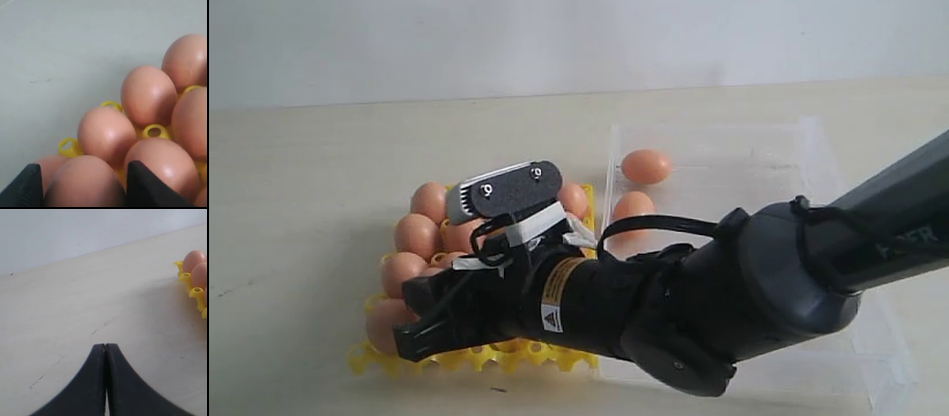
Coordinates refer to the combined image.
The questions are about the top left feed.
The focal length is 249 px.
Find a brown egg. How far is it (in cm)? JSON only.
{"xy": [86, 200], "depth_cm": 10.4}
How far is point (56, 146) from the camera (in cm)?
27.0
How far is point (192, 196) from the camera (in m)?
0.136
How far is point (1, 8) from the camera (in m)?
0.636
